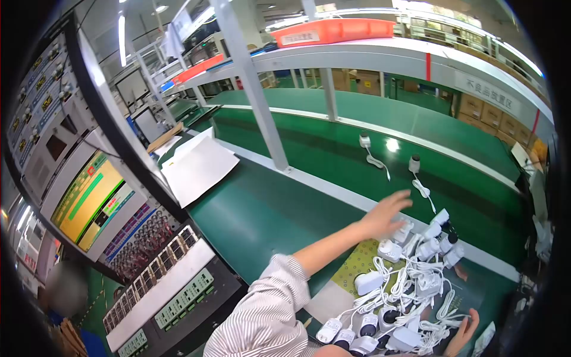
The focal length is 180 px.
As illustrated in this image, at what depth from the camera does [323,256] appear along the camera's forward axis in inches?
15.26

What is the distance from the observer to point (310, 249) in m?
0.399

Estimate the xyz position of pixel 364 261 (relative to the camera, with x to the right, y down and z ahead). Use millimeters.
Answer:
(228, 230, 430)

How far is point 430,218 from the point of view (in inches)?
17.44

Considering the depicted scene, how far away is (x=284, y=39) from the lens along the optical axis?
419 mm

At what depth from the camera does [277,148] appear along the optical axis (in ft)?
2.304

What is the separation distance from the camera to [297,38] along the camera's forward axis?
1.246 ft

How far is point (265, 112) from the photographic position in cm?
58.7

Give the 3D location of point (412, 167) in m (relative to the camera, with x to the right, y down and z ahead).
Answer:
(0.527, -0.044, 0.597)

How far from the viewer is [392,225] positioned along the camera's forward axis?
431mm

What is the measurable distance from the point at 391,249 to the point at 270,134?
0.542 m

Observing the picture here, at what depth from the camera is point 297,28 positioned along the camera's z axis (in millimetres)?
337

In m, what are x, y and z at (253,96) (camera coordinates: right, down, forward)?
(-0.091, -0.264, 0.545)
